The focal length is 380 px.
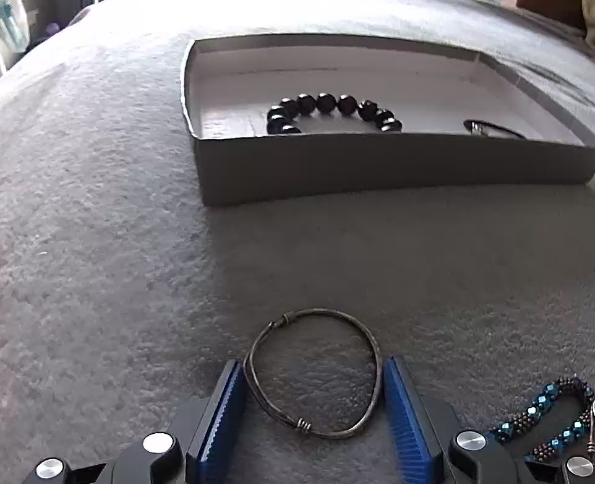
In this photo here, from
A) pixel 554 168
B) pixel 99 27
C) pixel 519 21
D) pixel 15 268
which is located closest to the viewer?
pixel 15 268

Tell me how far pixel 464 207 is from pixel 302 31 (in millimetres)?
375

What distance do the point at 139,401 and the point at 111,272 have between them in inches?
2.43

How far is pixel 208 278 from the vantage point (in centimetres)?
14.7

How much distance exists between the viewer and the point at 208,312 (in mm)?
135

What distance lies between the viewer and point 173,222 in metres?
0.170

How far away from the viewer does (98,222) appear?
16.9cm

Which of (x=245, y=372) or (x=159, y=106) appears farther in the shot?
(x=159, y=106)

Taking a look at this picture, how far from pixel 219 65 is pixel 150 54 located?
0.138 metres

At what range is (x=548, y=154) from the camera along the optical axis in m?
0.202

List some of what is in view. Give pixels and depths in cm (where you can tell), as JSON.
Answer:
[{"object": "shallow grey box", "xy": [378, 165], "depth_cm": 18.2}, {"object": "fan", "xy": [1, 23]}, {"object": "dark metal bangle", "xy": [315, 372]}, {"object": "black bead bracelet", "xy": [327, 106]}, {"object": "dark thin bracelet", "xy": [486, 126]}, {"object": "blue bead bracelet", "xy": [545, 416]}]

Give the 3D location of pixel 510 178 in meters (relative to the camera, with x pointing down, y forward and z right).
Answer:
(-0.043, 0.211, 0.133)

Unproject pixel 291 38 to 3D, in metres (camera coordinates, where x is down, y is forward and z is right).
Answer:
(-0.180, 0.303, -0.007)

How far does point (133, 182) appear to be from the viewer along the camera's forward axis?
0.634 ft

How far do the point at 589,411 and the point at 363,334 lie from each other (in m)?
0.096

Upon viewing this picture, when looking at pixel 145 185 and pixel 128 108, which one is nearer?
pixel 145 185

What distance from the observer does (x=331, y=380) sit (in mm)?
117

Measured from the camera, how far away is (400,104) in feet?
0.932
